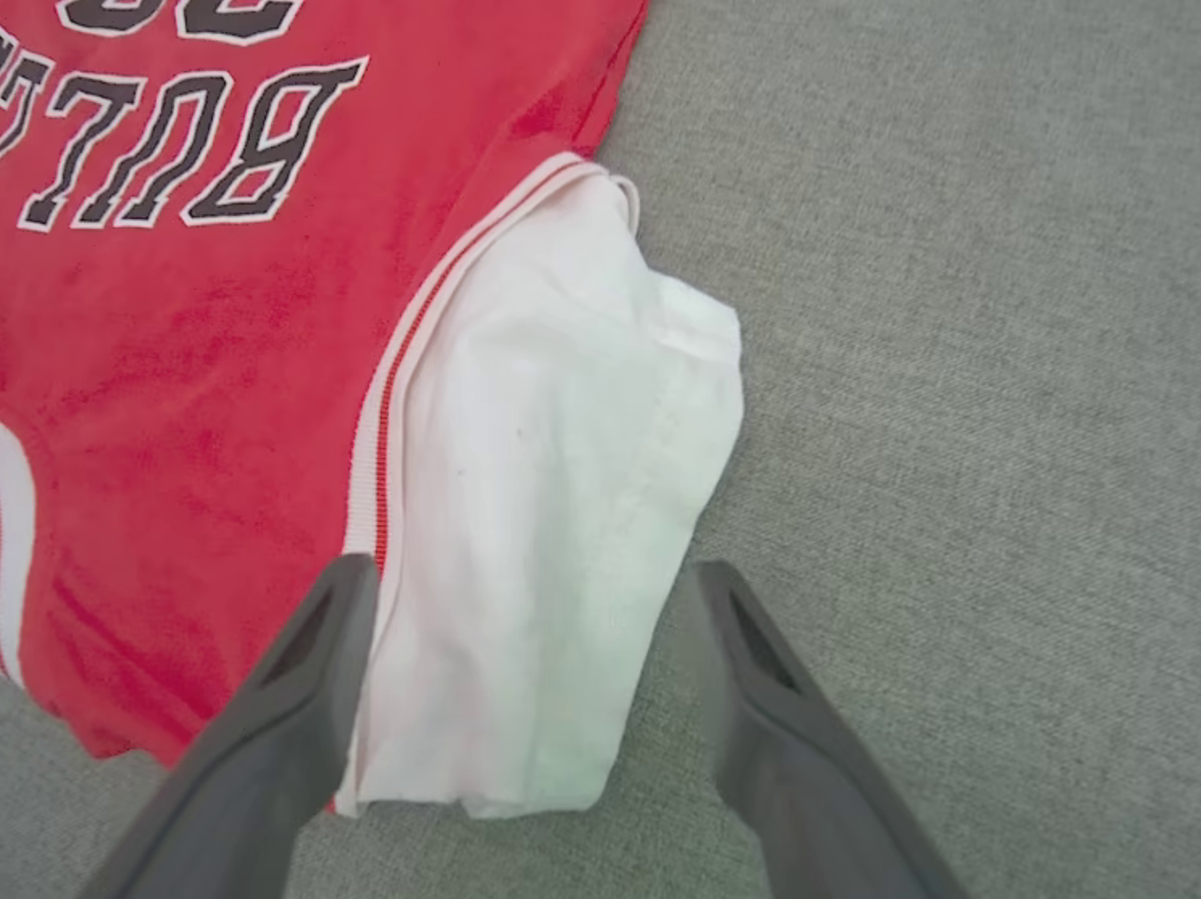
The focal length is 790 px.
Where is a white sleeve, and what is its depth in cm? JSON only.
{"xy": [576, 395], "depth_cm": 15.4}
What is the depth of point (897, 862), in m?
0.06
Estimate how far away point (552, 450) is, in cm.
14.9
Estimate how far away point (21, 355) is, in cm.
21.7
